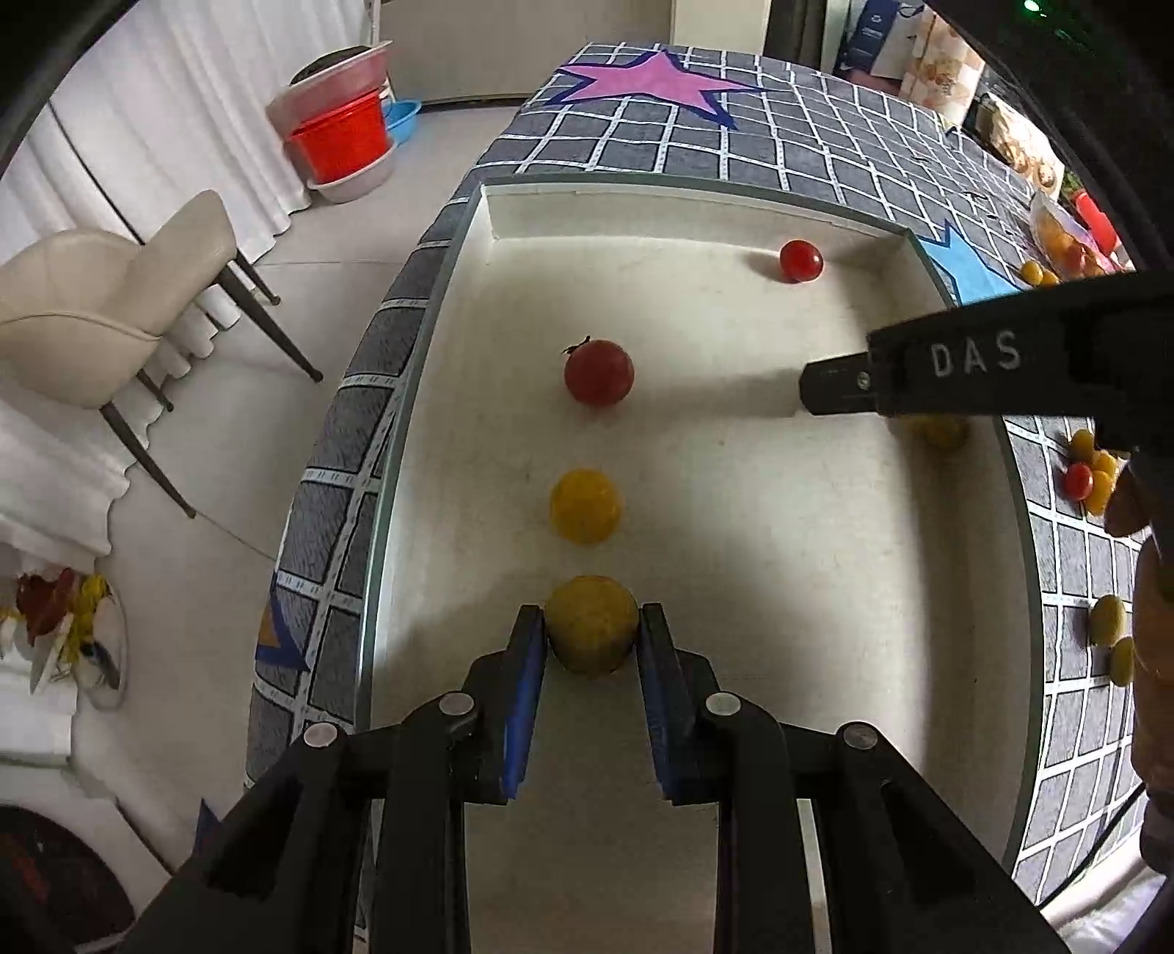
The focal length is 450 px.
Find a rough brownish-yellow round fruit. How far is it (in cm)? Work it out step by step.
Pixel: (593, 617)
Edge pixels: (547, 625), (637, 625)
Apparent size = 637 - 547 = 90 px
Physical size: about 2.3 cm
Depth = focal length * physical size / apparent size = 450 * 2.3 / 90 = 11.5 cm
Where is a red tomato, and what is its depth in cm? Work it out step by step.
Pixel: (596, 372)
Edge pixels: (564, 368), (633, 377)
Apparent size = sqrt((633 - 564)^2 + (377 - 368)^2) = 70 px
Physical size: about 2.2 cm
Depth = focal length * physical size / apparent size = 450 * 2.2 / 70 = 14.1 cm
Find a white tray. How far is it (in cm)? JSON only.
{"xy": [845, 571], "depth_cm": 13.2}
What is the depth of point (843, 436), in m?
0.15
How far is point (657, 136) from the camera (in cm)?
22.9
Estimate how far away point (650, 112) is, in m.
0.25
